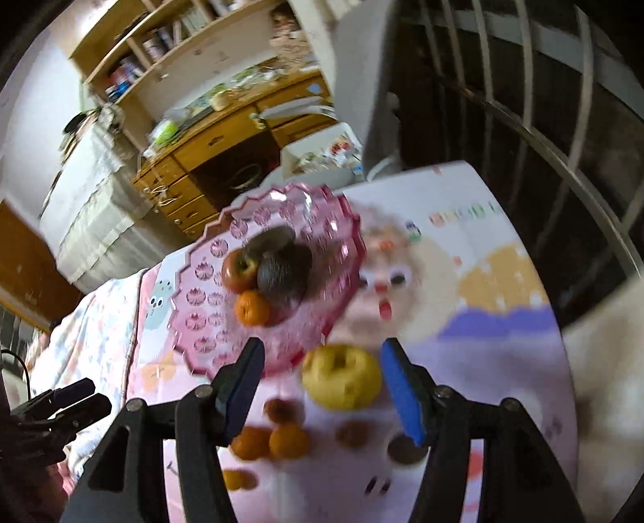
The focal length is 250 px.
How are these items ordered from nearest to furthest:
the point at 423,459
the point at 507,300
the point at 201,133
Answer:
the point at 423,459 < the point at 507,300 < the point at 201,133

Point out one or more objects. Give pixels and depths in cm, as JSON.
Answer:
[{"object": "yellow pear", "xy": [342, 382], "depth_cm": 18.3}, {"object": "plate", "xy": [200, 319], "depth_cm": 30.3}]

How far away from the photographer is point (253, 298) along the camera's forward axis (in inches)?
11.26

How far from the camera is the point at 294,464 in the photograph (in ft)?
0.647

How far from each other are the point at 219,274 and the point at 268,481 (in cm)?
29.1

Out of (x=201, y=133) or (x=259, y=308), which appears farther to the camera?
(x=201, y=133)

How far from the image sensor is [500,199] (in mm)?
448

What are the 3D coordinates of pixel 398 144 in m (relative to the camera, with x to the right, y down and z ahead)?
(0.182, -0.283, 0.534)

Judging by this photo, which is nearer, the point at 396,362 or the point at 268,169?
the point at 396,362

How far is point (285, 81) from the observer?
82.9 centimetres

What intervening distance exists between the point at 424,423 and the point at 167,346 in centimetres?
43.2

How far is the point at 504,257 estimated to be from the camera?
239 millimetres

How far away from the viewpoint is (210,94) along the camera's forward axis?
1.192m

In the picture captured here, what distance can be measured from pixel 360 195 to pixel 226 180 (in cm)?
132.3

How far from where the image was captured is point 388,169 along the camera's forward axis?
1.601 ft

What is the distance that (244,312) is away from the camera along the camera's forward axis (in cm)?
28.3

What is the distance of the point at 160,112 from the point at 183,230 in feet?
2.832

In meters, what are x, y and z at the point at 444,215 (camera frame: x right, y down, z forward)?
(0.163, -0.064, 0.302)
